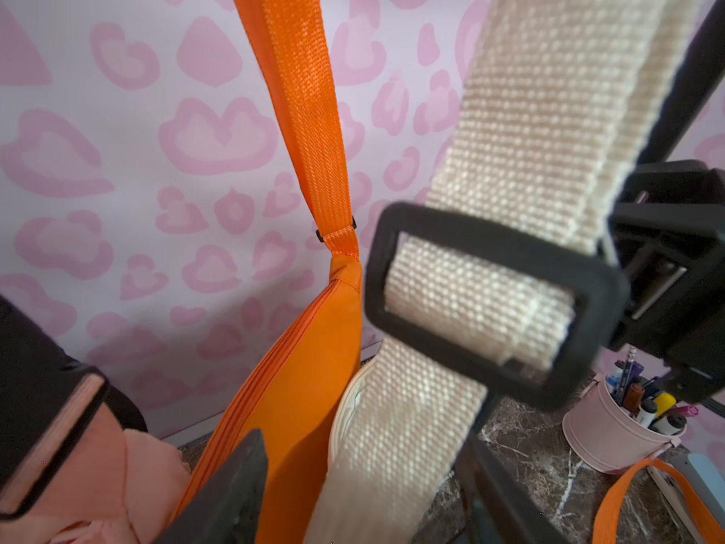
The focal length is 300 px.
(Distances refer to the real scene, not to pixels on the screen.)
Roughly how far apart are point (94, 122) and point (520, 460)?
2.023 ft

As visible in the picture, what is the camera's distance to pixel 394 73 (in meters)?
0.33

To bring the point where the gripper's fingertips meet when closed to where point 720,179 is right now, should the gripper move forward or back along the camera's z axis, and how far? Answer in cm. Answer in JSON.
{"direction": "forward", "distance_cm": 4.0}

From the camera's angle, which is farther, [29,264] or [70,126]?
[29,264]

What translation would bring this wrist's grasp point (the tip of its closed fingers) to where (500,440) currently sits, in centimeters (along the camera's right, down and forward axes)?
(21.3, 19.5, 37.8)

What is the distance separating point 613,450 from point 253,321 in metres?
0.53

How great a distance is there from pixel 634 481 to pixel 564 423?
10.3 cm

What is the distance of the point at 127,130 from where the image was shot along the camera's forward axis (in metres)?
0.24

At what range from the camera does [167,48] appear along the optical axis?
0.754 feet

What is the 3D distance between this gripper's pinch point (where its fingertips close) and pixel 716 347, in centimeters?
13.6

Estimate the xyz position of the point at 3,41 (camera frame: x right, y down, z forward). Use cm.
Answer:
(-22.6, -13.6, 18.9)

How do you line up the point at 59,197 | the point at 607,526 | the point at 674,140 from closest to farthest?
the point at 674,140 → the point at 59,197 → the point at 607,526

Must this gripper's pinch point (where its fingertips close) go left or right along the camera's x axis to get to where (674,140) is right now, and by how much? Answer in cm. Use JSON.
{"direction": "right", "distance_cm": 18.6}

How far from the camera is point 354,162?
36.5 centimetres

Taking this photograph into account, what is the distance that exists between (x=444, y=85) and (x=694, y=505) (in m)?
0.61

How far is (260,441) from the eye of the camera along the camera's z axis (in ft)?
0.29

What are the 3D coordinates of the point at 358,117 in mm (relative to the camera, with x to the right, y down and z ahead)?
(-5, -161, 337)

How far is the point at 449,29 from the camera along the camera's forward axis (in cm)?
33.7

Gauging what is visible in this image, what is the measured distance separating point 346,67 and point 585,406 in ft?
1.78

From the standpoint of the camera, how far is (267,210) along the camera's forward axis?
340 mm

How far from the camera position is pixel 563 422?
0.50 metres

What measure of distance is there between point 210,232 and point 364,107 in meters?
0.21

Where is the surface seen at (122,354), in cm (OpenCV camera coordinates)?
(-27.1, 8.7, 34.1)

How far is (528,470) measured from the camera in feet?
1.46

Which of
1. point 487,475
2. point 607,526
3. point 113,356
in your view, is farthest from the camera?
point 607,526

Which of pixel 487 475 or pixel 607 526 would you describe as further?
pixel 607 526

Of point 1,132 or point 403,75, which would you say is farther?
point 403,75
